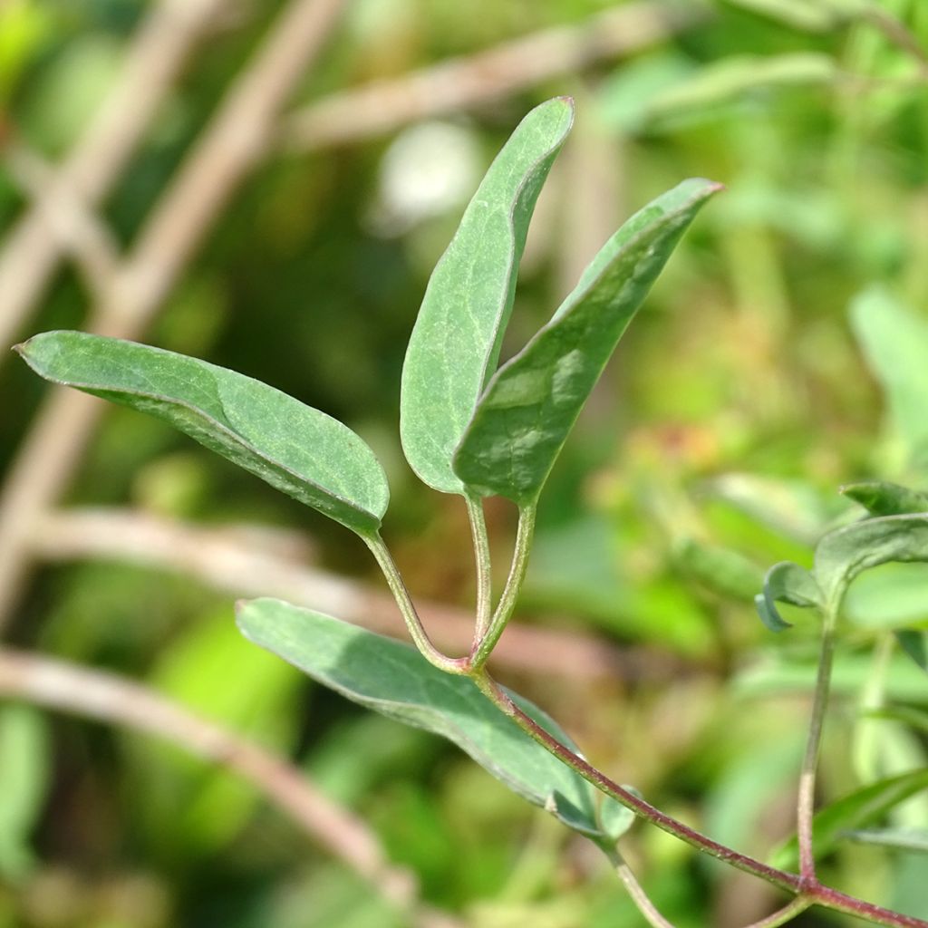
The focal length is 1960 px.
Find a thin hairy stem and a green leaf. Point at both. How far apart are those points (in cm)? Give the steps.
Thin hairy stem: at (815, 749), depth ≈ 21.3 cm
Green leaf: at (472, 298), depth ≈ 20.0 cm
Offset across the image ≈ 6.1 cm
Depth offset = 21.3 - 20.0 = 1.3 cm
Straight-line distance = sqrt(offset across the image^2 + depth offset^2) = sqrt(6.1^2 + 1.3^2) = 6.2 cm
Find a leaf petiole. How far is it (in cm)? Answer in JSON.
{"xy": [507, 590], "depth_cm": 19.4}
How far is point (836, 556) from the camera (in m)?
0.210
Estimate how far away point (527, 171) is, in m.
0.195
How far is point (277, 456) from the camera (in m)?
0.198
